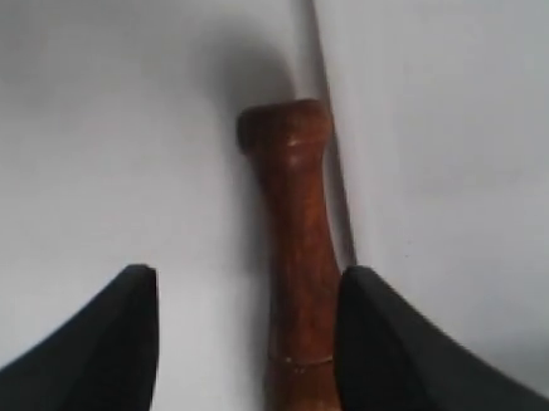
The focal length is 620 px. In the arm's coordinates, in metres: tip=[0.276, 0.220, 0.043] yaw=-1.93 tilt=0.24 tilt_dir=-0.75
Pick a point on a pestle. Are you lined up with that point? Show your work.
Pestle: at (295, 272)
Where the gripper would land: (224, 257)
Gap right in the picture ≈ 0.017 m
Gap up in the picture ≈ 0.001 m
Picture right, in the arm's axes = (cos(yaw), sin(yaw)) = (cos(-1.93), sin(-1.93)) = (-0.352, -0.936)
Picture up, in the arm's axes = (-sin(yaw), cos(yaw)) = (0.936, -0.352)
Move = gap right * picture right + gap up * picture up = 0.017 * (-0.352, -0.936) + 0.001 * (0.936, -0.352) = (-0.005, -0.016) m
Goal = tip + move = (0.276, 0.220) + (-0.005, -0.016) = (0.271, 0.204) m
Distance to move = sqrt((-0.005)^2 + (-0.016)^2) = 0.017 m
Lined up (within 0.02 m)? 0.017 < 0.02, so yes
